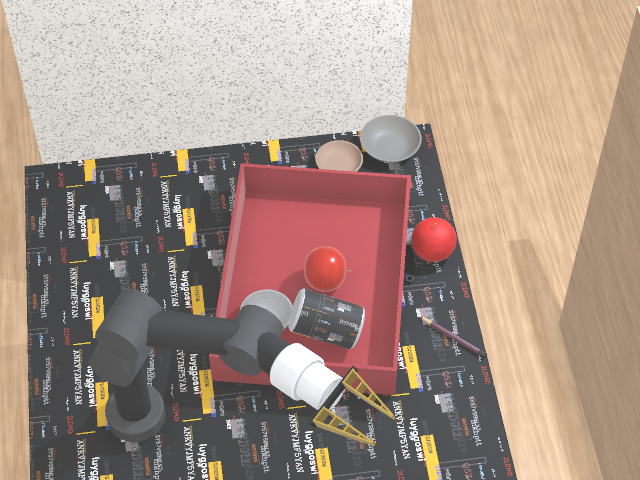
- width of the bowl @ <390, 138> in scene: 0.1 metres
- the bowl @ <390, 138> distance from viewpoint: 2.6 metres
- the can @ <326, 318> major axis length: 0.1 metres
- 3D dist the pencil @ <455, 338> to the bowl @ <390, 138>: 0.5 metres
